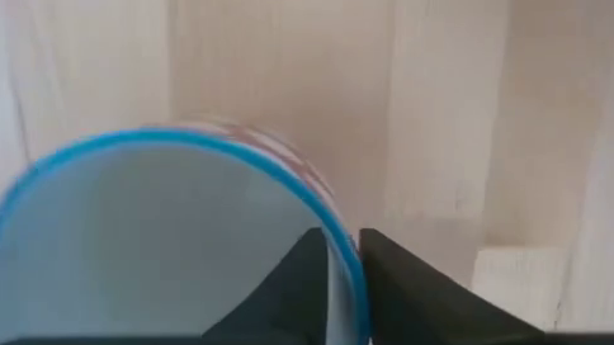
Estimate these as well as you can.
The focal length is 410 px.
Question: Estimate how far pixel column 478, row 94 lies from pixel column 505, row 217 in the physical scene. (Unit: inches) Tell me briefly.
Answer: About 2.3 inches, straight-line.

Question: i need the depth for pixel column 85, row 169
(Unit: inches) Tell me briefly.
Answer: It's 4.2 inches away.

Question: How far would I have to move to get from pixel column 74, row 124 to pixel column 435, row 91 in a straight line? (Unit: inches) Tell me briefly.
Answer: roughly 6.3 inches

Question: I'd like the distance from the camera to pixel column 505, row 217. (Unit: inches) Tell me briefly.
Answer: Approximately 7.4 inches.

